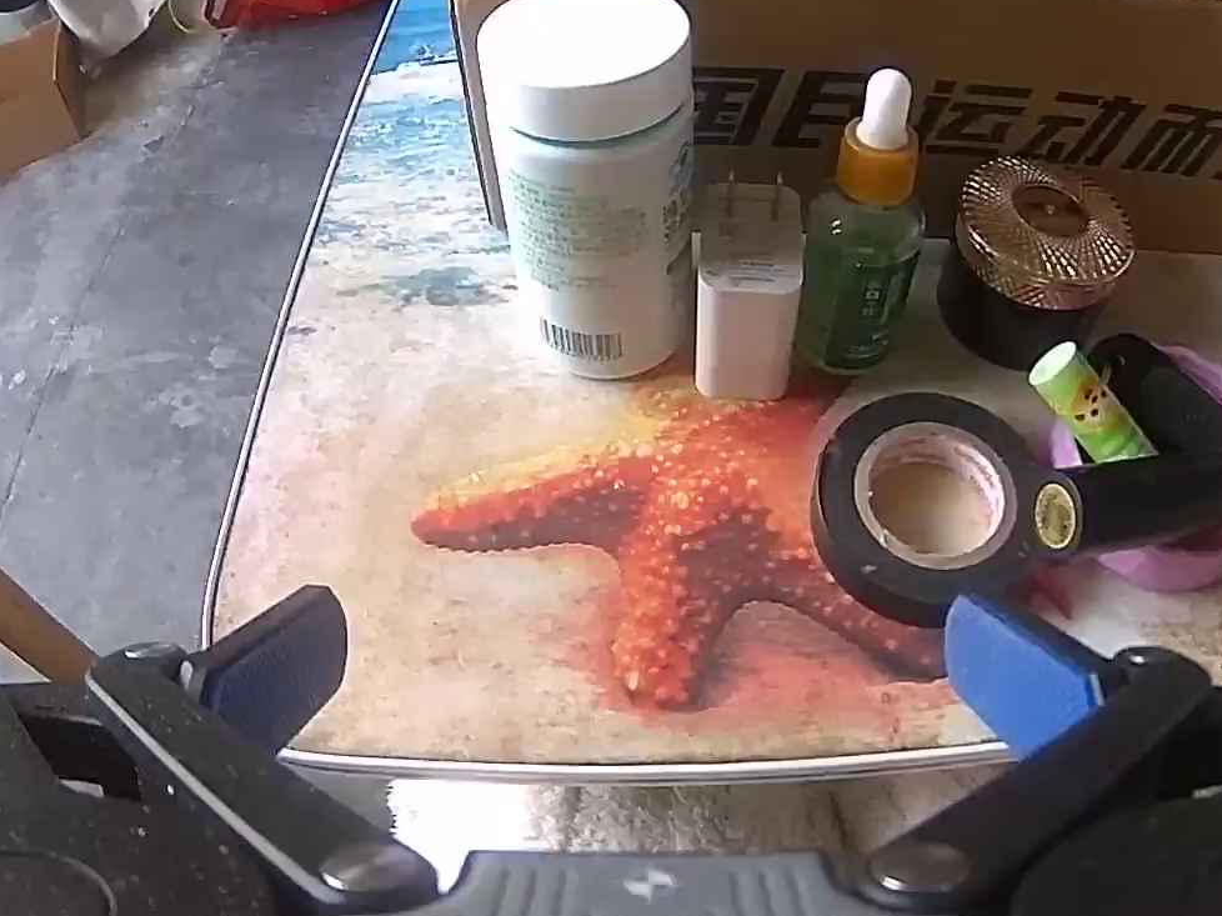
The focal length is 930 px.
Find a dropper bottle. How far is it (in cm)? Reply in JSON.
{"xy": [864, 226], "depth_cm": 25.0}
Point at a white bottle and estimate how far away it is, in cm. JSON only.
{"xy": [586, 69], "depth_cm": 21.1}
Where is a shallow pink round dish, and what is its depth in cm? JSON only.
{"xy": [1155, 565], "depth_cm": 23.1}
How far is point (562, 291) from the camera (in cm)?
26.4
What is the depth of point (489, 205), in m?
0.334
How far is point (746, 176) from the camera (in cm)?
30.7
